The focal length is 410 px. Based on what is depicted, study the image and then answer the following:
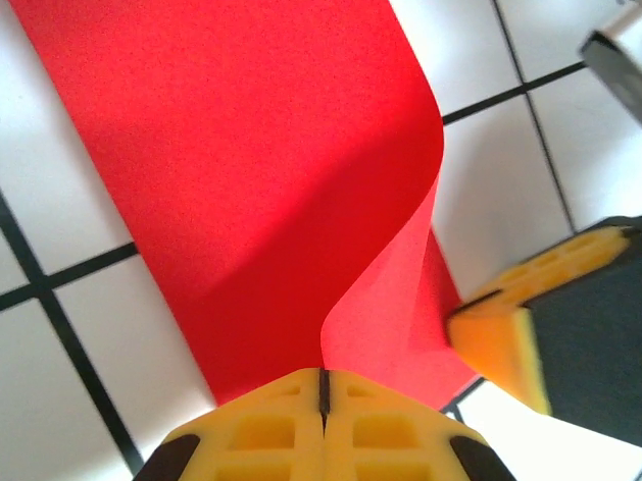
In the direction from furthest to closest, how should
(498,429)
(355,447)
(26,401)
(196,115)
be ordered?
1. (498,429)
2. (196,115)
3. (26,401)
4. (355,447)

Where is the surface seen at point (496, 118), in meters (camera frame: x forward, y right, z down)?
(0.174, 0.076, -0.052)

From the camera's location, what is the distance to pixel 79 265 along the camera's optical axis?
4.07 inches

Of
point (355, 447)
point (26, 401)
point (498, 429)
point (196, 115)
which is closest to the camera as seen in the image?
point (355, 447)

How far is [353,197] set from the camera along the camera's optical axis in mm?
140

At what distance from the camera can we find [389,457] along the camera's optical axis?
0.188 feet

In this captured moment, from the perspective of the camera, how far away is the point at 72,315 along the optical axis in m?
0.102

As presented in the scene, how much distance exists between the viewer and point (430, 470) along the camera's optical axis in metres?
0.056

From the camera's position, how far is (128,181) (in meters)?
0.109

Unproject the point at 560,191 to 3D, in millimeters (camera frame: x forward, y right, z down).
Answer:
(190, 113, -23)

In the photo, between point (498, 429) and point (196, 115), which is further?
point (498, 429)

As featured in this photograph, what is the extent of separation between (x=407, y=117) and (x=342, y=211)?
4.7cm

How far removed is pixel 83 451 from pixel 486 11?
0.709 feet

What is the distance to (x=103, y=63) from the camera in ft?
0.356

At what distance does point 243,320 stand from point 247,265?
0.054 feet

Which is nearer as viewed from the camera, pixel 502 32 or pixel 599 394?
pixel 599 394

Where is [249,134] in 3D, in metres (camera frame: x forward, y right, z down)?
(0.125, -0.022, -0.033)

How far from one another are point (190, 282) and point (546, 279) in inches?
4.33

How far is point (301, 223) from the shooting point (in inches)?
5.15

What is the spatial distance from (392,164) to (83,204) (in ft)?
0.329

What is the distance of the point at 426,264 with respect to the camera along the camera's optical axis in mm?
151

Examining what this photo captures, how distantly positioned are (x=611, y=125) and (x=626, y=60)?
11.2cm

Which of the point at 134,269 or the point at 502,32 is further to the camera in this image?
the point at 502,32
